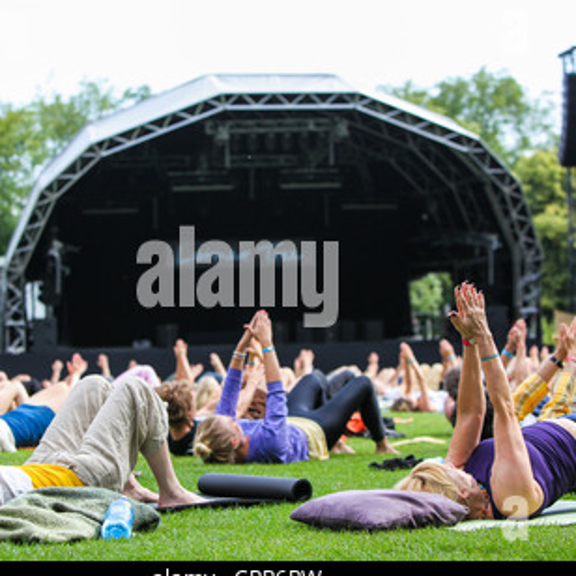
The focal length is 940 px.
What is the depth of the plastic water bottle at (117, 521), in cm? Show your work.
Opposite edges: (120, 497), (120, 539)
True size: about 17.1 cm
Apparent size = 539 - 497 = 42 px
Depth = focal length * true size / apparent size = 940 * 17.1 / 42 = 382.7 cm
